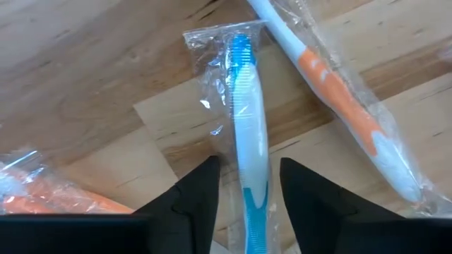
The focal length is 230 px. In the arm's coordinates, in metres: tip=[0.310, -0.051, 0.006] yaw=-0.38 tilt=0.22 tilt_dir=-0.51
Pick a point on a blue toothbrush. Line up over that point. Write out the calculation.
Blue toothbrush: pixel (248, 152)
Where the gripper would land: (248, 168)
Gap right in the image ≈ -0.006 m
Gap up in the image ≈ 0.017 m
Image right, in the arm's axes = (cos(yaw), sin(yaw)) = (cos(-0.38), sin(-0.38)) = (0.929, -0.371)
Image up, in the arm's axes = (-sin(yaw), cos(yaw)) = (0.371, 0.929)
Move = gap right × image right + gap up × image up = -0.006 × (0.929, -0.371) + 0.017 × (0.371, 0.929) = (0.001, 0.018) m
Goal = tip + move = (0.310, -0.051) + (0.001, 0.018) = (0.311, -0.033) m
Length of the move = √(0.001² + 0.018²) = 0.018 m
Lined up to begin with (within 0.02 m)? 0.018 < 0.02, so yes
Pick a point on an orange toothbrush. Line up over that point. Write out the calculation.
Orange toothbrush: pixel (347, 106)
Where the gripper would land: (248, 168)
Gap right in the image ≈ 0.038 m
Gap up in the image ≈ 0.031 m
Image right, in the arm's axes = (cos(yaw), sin(yaw)) = (cos(-0.38), sin(-0.38)) = (0.929, -0.371)
Image up, in the arm's axes = (-sin(yaw), cos(yaw)) = (0.371, 0.929)
Move = gap right × image right + gap up × image up = 0.038 × (0.929, -0.371) + 0.031 × (0.371, 0.929) = (0.047, 0.015) m
Goal = tip + move = (0.310, -0.051) + (0.047, 0.015) = (0.357, -0.036) m
Length of the move = √(0.047² + 0.015²) = 0.049 m
Lined up to begin with (within 0.02 m)? 0.049 ≥ 0.02, so no
